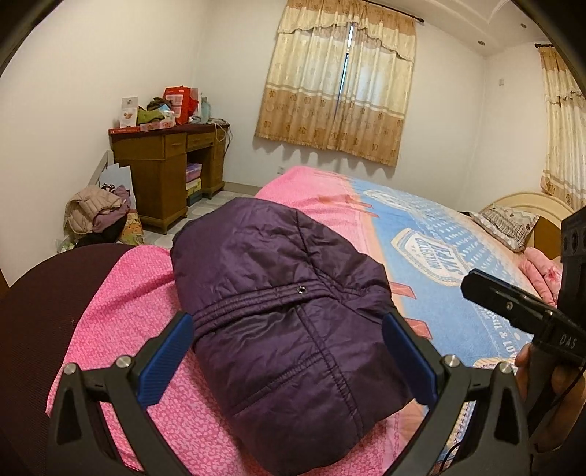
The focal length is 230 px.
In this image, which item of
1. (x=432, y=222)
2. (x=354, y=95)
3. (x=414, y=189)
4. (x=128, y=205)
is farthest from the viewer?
(x=414, y=189)

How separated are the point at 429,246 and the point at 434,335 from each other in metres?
0.39

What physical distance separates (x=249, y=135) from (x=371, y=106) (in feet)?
3.80

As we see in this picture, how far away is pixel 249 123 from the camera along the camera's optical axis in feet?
6.13

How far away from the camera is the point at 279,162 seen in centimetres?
202.5

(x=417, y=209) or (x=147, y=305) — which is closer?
(x=147, y=305)

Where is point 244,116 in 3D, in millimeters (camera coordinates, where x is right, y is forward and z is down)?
(-381, 1839, -1266)

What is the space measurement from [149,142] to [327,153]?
148.4 centimetres

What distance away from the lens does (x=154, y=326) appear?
245mm

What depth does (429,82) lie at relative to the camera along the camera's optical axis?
129.2 cm

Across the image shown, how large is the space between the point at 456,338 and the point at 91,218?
1590 mm

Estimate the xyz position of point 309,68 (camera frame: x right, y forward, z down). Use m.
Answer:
(0.213, 1.484, -1.589)

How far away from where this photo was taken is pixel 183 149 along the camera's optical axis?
132.1cm

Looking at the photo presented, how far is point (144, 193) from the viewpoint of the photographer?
50.42 inches

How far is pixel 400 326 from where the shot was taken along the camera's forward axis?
0.09 metres

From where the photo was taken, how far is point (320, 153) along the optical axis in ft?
6.29

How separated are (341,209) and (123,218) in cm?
123.9

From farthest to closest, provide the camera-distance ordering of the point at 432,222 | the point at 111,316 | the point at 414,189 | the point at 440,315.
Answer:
the point at 414,189 > the point at 432,222 > the point at 440,315 > the point at 111,316

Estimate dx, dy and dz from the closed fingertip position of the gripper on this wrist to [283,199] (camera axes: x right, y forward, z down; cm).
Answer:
(-0.6, 58.0, -20.1)

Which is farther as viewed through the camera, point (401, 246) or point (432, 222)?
point (432, 222)

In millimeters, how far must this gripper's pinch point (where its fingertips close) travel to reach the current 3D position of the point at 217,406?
143

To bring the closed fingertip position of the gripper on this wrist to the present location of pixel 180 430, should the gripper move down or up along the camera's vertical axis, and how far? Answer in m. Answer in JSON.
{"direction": "down", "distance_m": 0.135}

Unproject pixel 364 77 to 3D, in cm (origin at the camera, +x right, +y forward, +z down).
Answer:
(69.1, 143.5, -150.3)

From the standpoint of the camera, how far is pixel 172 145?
1204mm

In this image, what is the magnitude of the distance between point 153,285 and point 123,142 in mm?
1432

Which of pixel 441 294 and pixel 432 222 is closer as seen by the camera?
pixel 441 294

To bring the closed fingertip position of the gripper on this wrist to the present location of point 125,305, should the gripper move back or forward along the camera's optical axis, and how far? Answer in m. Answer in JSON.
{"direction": "forward", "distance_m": 0.127}
